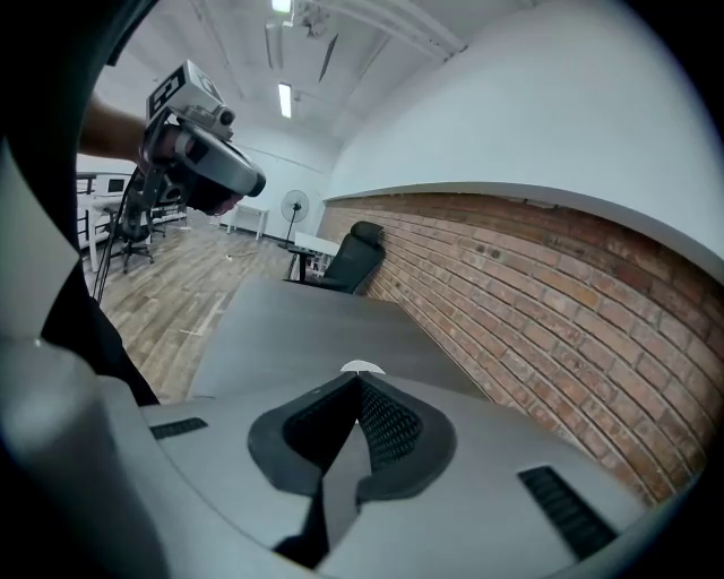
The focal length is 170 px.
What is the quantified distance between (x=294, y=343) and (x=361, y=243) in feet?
3.639

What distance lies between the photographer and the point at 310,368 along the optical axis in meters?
0.371

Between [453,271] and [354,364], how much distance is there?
24.29 inches

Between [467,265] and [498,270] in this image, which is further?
[467,265]

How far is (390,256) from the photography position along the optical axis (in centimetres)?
115.7

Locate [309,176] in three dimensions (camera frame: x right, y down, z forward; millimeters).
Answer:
(-1274, -2701, 3600)

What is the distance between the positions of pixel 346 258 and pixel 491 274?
1108 millimetres

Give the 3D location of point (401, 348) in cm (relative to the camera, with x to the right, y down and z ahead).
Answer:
(13.6, 21.1, 57.7)

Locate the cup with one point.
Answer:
(363, 368)

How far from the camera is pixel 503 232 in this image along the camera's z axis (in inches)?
20.61

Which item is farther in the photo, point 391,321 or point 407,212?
point 407,212

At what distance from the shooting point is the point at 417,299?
2.844ft

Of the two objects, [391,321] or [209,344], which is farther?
[391,321]

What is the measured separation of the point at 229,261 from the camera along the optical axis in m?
2.196

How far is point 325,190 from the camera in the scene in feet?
12.442

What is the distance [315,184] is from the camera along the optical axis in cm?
369.7

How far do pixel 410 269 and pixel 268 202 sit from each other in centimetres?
415.6

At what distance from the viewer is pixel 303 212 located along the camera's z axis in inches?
150.89
